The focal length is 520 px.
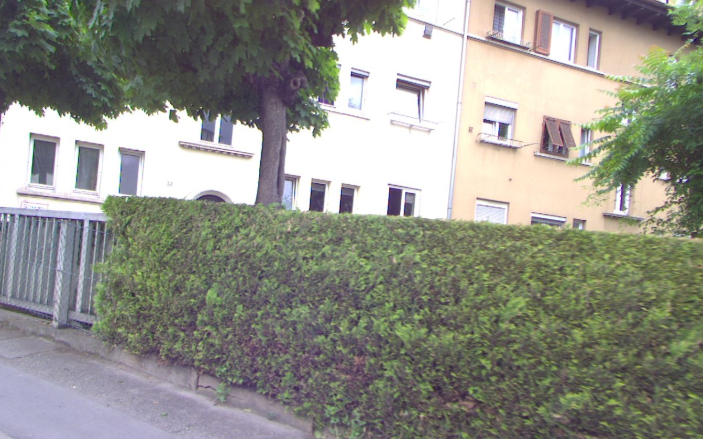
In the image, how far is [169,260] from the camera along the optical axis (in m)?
4.31

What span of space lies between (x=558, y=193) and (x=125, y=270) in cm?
1504

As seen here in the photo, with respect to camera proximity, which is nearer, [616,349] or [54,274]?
[616,349]

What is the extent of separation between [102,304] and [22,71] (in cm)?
294

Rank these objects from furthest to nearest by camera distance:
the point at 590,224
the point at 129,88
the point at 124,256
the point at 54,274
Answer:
the point at 590,224, the point at 54,274, the point at 124,256, the point at 129,88

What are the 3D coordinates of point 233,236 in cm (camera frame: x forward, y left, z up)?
(413, 95, -13)

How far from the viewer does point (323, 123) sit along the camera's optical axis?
509 cm

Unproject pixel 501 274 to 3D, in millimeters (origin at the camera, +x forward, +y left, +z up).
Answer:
(3143, -894, -324)

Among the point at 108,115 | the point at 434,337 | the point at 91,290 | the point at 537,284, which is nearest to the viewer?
the point at 537,284

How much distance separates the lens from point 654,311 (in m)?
2.74

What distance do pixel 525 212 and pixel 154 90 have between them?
553 inches

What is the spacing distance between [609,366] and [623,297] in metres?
0.35

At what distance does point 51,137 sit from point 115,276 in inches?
297

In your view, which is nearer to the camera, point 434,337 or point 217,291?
point 434,337

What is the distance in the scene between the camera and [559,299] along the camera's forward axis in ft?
9.69

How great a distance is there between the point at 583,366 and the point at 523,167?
14229 millimetres

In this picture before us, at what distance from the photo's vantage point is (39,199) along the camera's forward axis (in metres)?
10.4

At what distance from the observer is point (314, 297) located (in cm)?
363

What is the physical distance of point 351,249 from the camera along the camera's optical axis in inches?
143

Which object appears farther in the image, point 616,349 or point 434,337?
point 434,337

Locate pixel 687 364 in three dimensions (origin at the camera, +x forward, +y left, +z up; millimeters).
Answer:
(2633, -1663, -696)

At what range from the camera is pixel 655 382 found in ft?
8.81

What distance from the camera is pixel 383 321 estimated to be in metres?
3.39
